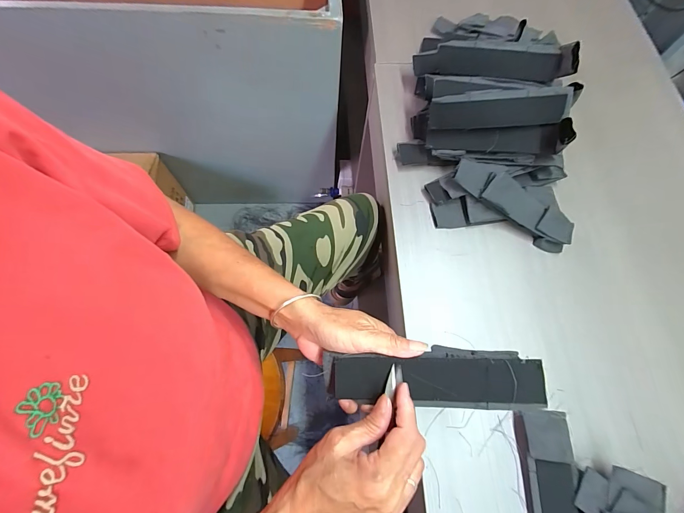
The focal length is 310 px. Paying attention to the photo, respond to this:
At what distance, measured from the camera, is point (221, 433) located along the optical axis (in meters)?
0.291

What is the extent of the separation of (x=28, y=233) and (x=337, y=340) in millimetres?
218

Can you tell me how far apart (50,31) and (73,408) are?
93.2 cm

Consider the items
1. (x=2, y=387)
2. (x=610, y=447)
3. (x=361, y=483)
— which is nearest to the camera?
(x=2, y=387)

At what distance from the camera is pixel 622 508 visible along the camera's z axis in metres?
0.334

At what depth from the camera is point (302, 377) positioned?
106.7 cm

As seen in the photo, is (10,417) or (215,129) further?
(215,129)

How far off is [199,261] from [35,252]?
16.1 centimetres

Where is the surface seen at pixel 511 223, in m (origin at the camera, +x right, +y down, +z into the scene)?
(0.260, -0.051, 0.484)

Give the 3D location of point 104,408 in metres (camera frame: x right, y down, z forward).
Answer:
(-0.141, 0.090, 0.186)

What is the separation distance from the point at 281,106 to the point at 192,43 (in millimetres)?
253

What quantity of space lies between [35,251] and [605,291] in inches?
25.47

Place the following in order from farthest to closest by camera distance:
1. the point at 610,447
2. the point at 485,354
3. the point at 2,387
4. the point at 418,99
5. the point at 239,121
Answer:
the point at 239,121 → the point at 418,99 → the point at 610,447 → the point at 485,354 → the point at 2,387

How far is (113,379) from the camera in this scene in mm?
192

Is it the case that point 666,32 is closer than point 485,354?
No

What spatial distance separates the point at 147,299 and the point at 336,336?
152 mm

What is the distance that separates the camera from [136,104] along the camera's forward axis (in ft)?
2.901

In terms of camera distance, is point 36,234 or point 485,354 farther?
point 485,354

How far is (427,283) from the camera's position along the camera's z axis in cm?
47.1

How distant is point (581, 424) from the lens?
39.5 centimetres

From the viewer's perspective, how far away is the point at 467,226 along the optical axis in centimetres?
48.7

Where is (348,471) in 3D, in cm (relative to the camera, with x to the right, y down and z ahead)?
(0.5, 16.1, 23.5)

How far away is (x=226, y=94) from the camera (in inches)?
33.64
